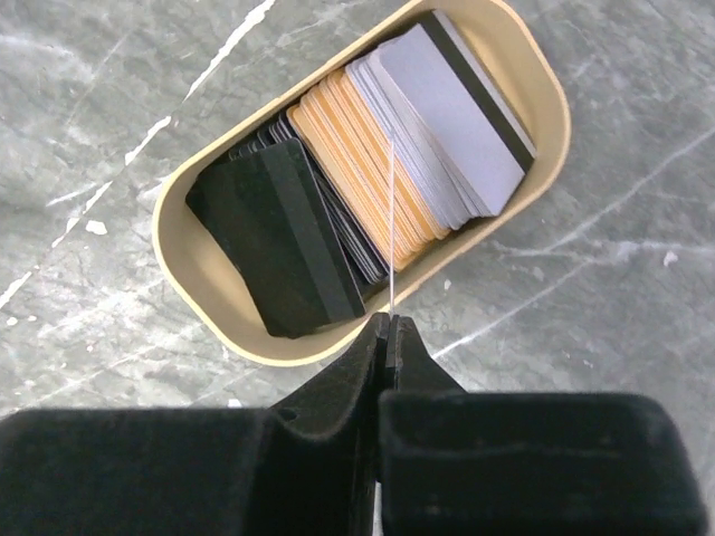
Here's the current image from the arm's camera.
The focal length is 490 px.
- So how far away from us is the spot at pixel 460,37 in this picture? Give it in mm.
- 229 millimetres
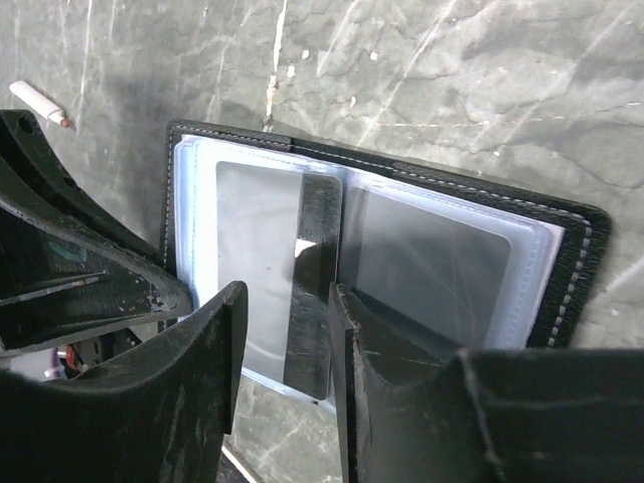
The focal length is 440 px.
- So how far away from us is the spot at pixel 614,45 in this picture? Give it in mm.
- 95 millimetres
